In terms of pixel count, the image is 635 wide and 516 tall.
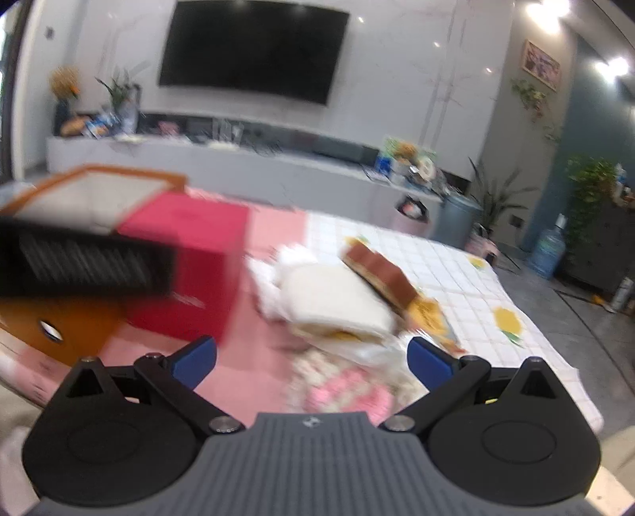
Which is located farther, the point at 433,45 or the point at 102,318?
the point at 433,45

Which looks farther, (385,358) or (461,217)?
(461,217)

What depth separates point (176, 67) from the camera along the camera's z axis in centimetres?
151.9

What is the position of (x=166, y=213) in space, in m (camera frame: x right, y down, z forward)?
(-0.152, -0.055, 0.275)

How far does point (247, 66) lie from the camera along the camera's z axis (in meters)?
1.543

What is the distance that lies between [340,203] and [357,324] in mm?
1646

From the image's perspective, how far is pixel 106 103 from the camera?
5.494 feet

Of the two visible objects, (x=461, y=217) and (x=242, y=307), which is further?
(x=461, y=217)

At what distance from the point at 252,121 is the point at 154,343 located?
6.265 feet

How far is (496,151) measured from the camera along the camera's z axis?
1.842 meters

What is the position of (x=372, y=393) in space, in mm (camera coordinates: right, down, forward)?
(54, 117, 256)

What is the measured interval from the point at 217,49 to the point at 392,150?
1.379m

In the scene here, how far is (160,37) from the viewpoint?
145.3 centimetres

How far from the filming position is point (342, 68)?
163.2 centimetres

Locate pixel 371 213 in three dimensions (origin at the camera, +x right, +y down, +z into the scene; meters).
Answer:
(0.369, -0.346, 1.864)

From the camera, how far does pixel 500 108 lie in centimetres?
166.9

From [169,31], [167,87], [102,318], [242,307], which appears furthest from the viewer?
[167,87]

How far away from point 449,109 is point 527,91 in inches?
31.00

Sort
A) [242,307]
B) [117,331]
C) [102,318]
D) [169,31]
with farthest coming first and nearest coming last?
[169,31]
[242,307]
[117,331]
[102,318]

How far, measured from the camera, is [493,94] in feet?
5.320

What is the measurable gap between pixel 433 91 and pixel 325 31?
84.1cm

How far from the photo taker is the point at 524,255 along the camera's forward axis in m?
2.222

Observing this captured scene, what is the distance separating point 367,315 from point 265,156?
1.636 m
